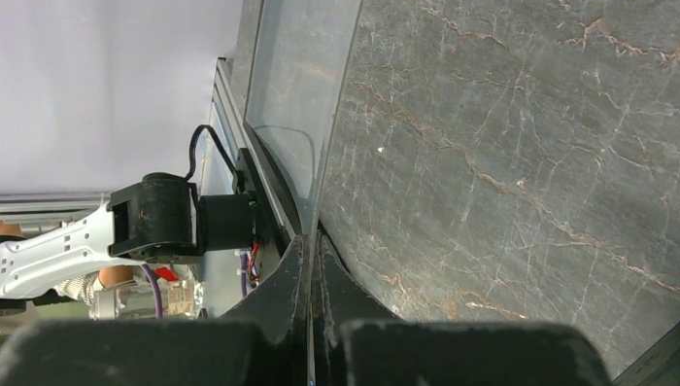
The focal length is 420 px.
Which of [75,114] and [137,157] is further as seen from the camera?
[137,157]

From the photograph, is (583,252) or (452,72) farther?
(452,72)

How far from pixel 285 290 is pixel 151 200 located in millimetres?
353

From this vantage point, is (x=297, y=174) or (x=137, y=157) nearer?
(x=297, y=174)

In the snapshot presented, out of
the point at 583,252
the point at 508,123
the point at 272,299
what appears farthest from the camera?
the point at 508,123

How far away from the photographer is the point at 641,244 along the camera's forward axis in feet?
0.460

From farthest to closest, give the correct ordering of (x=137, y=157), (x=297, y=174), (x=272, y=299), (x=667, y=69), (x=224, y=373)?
(x=137, y=157)
(x=297, y=174)
(x=667, y=69)
(x=272, y=299)
(x=224, y=373)

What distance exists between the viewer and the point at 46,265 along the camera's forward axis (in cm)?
41.6

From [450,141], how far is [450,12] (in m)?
0.064

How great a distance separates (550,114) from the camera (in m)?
0.167

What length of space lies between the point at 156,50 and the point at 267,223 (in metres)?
0.353

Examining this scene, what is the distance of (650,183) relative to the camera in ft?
0.451

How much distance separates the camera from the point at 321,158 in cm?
33.8

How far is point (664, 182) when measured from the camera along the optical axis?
5.28 inches

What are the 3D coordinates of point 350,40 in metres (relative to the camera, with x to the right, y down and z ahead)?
(0.007, -0.107, 0.296)

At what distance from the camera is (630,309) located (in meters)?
0.143

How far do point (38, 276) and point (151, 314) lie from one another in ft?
1.407

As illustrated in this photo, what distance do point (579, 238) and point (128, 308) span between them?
0.836 m

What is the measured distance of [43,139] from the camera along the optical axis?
2.074 feet

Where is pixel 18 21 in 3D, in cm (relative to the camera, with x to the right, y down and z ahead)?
(-41.6, -22.2, 51.7)

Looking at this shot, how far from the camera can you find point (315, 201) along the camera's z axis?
13.66 inches

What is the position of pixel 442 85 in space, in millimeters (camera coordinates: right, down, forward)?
(52, -55, 218)

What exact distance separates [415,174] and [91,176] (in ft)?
2.191
